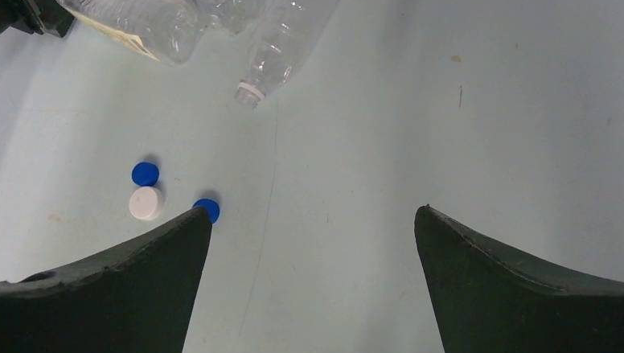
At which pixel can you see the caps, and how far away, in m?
[145,202], 0.408 m

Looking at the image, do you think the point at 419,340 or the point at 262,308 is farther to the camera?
the point at 262,308

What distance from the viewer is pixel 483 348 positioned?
8.9 centimetres

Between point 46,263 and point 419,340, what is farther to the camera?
point 46,263

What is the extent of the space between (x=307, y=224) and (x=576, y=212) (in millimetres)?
262

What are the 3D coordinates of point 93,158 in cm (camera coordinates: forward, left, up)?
(44.9, 28.6, 2.3)

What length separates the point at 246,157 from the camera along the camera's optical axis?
40.6 centimetres

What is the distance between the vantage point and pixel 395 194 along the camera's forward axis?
36.3 centimetres

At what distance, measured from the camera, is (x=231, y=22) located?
1.486 ft

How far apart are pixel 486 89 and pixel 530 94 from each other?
44 millimetres

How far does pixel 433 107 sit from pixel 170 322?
1.124 ft

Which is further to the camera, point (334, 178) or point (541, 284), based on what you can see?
point (334, 178)

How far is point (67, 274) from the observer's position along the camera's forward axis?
80 mm

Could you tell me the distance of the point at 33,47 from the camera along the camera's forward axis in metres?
0.520

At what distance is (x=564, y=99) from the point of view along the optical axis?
35.2 centimetres

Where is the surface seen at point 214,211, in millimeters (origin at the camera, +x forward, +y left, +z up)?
(392, 110, -40)

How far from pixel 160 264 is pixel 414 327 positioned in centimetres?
29.3

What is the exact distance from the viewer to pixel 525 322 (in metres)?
0.071
